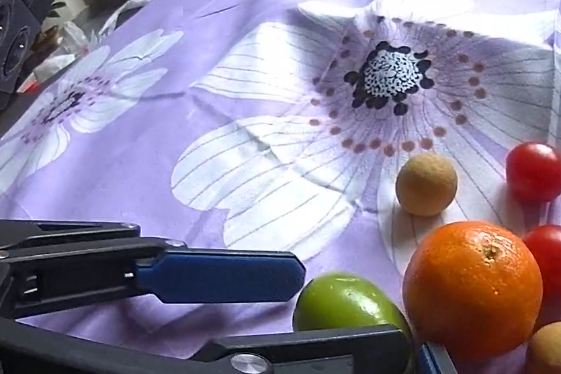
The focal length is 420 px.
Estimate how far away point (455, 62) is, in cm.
20.5
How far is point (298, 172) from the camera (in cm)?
19.9
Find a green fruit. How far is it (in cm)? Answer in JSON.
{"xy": [334, 301], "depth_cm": 12.8}
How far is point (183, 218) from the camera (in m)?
0.176
